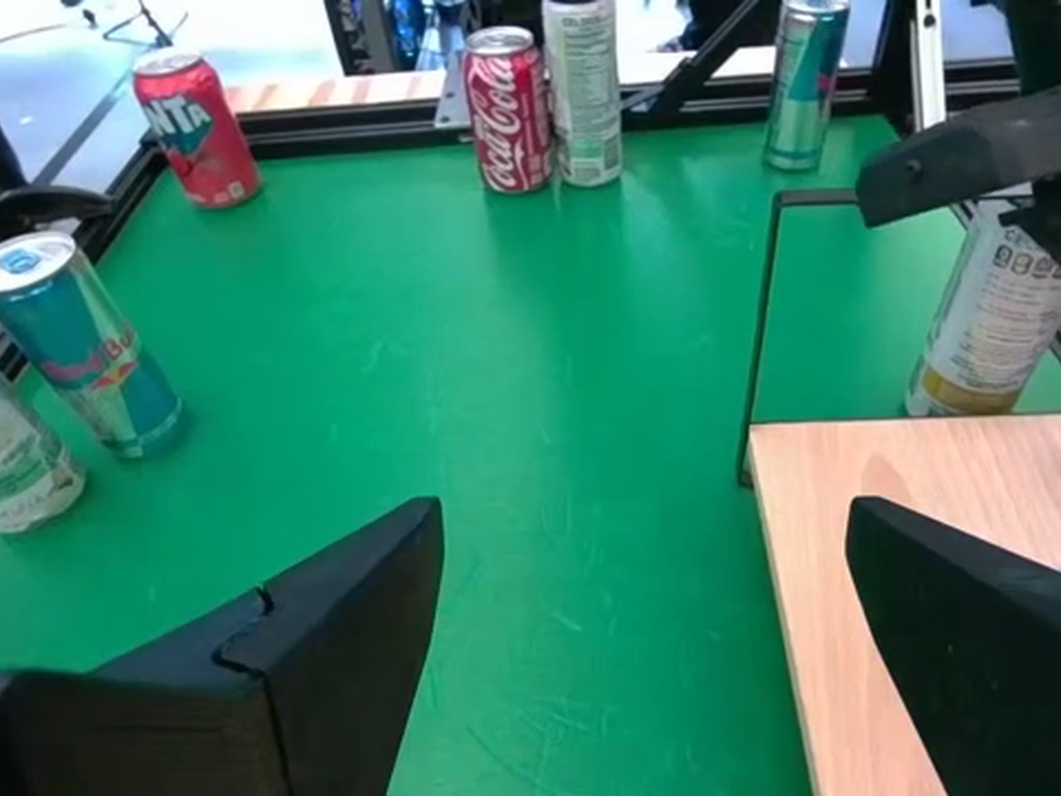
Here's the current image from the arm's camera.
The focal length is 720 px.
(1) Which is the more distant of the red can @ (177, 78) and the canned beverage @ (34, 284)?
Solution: The red can
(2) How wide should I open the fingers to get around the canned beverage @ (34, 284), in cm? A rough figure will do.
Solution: About 5 centimeters
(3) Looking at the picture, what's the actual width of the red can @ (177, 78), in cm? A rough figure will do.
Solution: About 6 centimeters
